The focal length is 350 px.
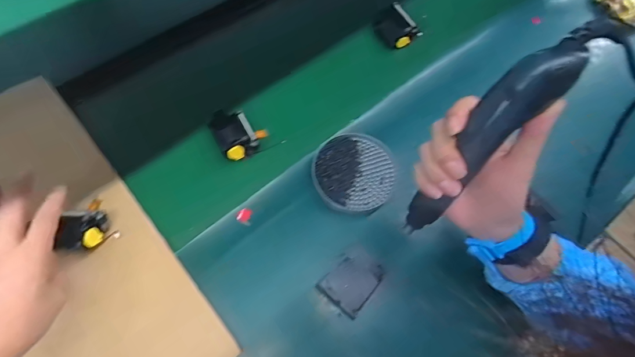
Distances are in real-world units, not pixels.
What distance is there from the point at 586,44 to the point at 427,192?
15.5 cm

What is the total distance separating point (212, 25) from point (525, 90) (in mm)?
607

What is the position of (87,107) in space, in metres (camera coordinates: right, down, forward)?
(-0.466, -0.144, 0.713)

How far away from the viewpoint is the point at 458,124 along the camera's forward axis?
283 millimetres

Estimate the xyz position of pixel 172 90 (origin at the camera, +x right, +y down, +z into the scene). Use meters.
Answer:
(-0.302, -0.185, 0.734)

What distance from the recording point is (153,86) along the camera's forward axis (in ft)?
2.394

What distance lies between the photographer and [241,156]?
1.601ft

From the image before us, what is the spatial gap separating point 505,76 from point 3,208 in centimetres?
46.6

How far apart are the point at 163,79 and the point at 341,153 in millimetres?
457

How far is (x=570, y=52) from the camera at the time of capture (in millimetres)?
241

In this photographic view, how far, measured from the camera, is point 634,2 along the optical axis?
58.9cm

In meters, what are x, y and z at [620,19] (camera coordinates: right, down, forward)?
(0.496, -0.261, 0.576)

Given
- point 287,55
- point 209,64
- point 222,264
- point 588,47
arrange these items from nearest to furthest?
point 588,47 < point 222,264 < point 287,55 < point 209,64

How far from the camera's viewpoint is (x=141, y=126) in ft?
2.448

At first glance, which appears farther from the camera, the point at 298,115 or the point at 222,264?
the point at 298,115

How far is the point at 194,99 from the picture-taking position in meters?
0.739

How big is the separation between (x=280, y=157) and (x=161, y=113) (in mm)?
270

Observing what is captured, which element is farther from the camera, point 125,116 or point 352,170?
point 125,116

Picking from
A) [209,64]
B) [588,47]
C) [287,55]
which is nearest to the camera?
[588,47]

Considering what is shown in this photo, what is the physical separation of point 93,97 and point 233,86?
0.284m

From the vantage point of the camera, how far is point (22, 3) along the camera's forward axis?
62.1 centimetres

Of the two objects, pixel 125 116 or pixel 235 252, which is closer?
pixel 235 252

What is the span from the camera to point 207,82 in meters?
0.726
